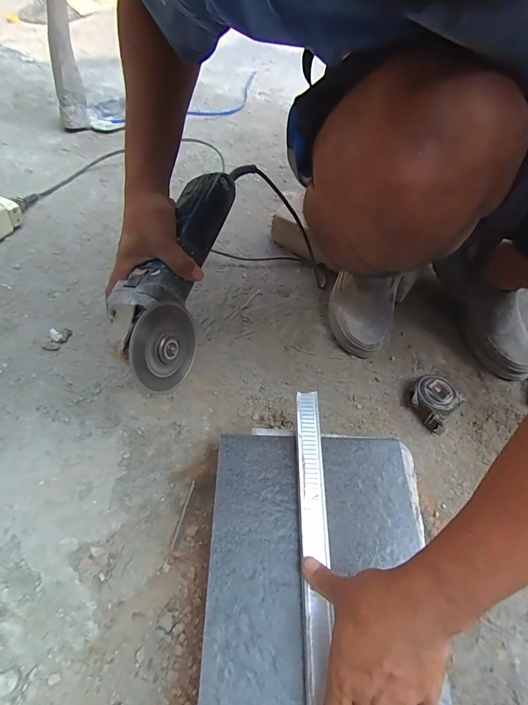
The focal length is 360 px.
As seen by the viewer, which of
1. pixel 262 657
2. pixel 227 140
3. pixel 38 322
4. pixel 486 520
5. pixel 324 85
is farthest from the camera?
pixel 227 140

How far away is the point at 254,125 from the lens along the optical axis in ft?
3.406

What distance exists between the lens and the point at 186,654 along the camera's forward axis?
381 mm

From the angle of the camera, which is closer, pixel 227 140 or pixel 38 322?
pixel 38 322

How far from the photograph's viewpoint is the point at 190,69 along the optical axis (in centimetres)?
40.7

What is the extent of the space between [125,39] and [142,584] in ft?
1.957

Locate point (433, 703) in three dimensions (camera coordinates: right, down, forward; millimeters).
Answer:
(123, 254, 264)

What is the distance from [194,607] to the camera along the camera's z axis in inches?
16.00

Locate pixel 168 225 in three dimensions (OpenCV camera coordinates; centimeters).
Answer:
(-10.3, -13.7, 39.3)

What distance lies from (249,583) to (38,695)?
22.4cm

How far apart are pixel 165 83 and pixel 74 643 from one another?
595 mm

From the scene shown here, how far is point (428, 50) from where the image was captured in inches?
8.24

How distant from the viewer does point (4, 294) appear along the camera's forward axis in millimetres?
624

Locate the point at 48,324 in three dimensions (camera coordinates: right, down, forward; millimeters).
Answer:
(-354, -46, 599)

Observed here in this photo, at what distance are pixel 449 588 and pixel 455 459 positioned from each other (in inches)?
13.35

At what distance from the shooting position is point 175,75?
1.312 ft

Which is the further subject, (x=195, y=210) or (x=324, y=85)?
(x=195, y=210)

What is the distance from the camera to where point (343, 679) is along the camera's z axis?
26.5 centimetres

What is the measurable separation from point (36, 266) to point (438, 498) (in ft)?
2.520

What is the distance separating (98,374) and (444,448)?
0.528 meters

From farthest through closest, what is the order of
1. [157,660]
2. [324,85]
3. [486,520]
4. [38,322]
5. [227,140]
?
[227,140]
[38,322]
[157,660]
[324,85]
[486,520]

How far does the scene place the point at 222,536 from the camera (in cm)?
37.8
